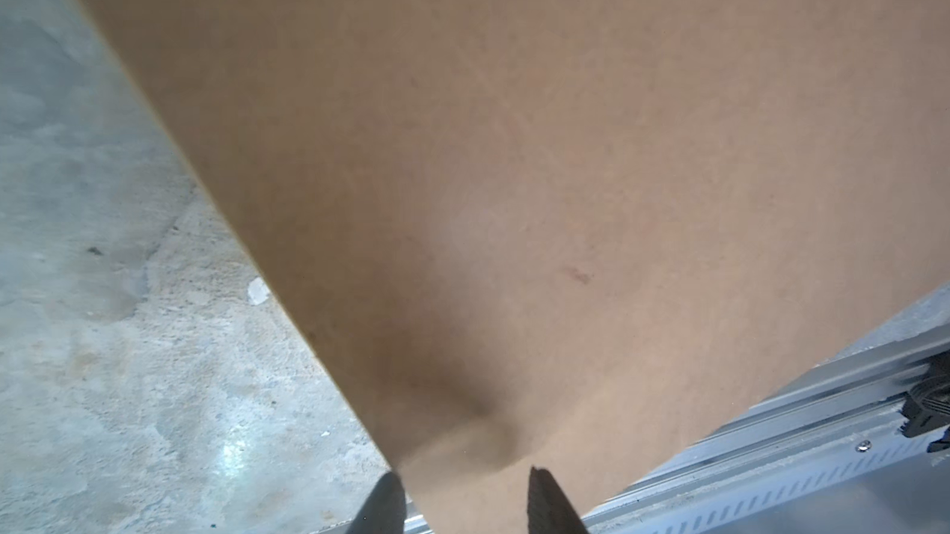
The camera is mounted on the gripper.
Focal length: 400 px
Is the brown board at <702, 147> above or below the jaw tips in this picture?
Above.

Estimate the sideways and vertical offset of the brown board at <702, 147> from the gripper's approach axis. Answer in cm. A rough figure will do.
5 cm right, 7 cm up.

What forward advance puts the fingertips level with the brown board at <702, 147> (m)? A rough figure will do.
0.03 m.

